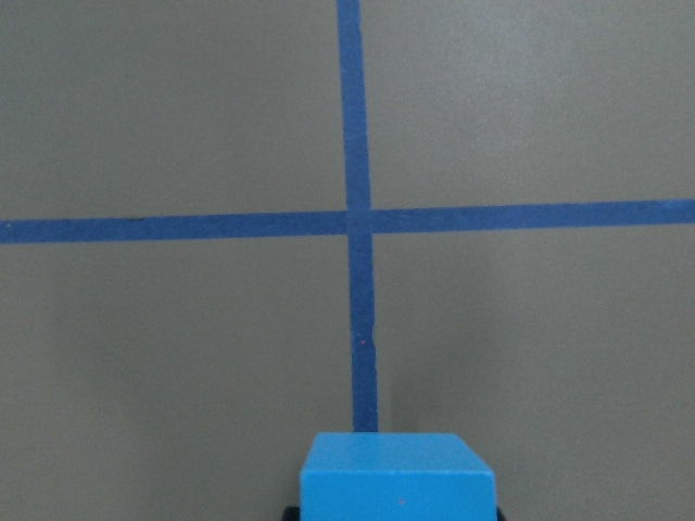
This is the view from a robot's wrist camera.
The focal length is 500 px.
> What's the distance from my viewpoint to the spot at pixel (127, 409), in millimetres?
202 mm.
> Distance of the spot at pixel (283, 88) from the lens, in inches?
8.3 in.
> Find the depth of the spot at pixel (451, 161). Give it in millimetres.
206 mm.
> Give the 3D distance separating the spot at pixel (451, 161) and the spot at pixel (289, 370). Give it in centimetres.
10.8 cm.
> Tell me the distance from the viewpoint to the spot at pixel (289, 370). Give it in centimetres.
20.1 cm.
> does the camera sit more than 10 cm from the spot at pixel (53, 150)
Yes.
